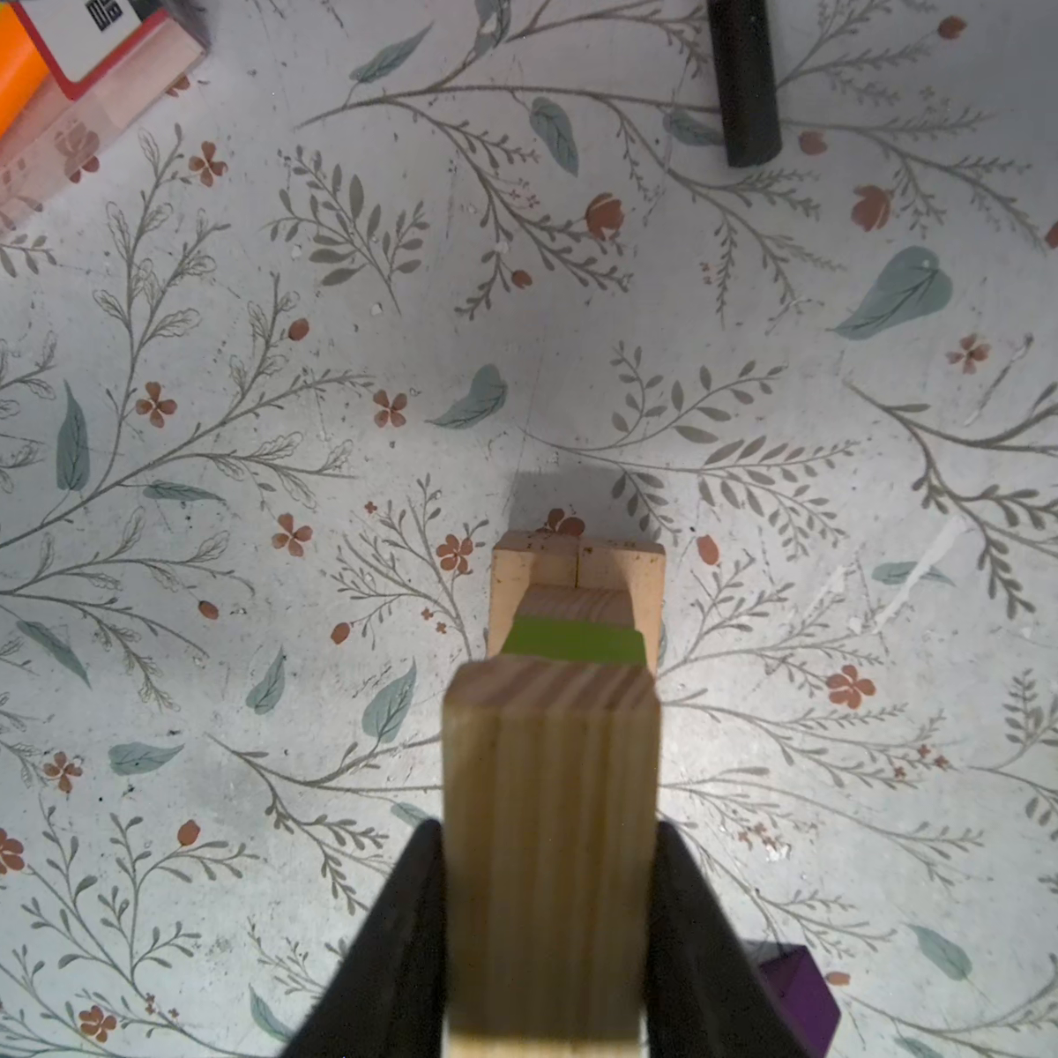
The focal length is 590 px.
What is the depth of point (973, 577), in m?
0.184
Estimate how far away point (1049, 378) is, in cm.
17.4
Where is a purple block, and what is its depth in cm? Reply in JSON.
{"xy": [794, 979], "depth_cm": 20.2}
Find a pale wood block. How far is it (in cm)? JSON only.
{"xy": [547, 729], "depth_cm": 7.6}
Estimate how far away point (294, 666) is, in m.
0.213
